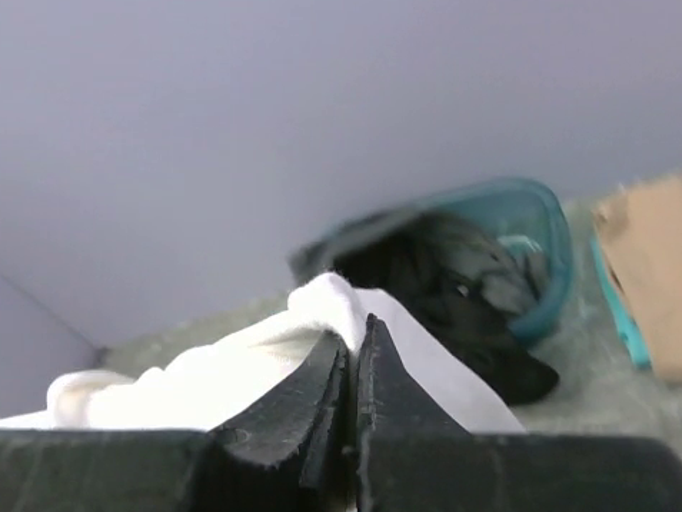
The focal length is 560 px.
Q: Is the distance from the camera to the surface at (122,352) greater than the distance to the surface at (589,308)?
Options: No | Yes
A: Yes
Q: What distance is there between the surface at (122,352) and the surface at (335,153)?
Options: 0.129 m | 0.215 m | 0.594 m | 0.357 m
A: 0.594 m
Q: Depth estimate for the surface at (335,153), please.
Options: 0.754 m | 0.510 m | 0.346 m | 1.114 m
A: 0.754 m
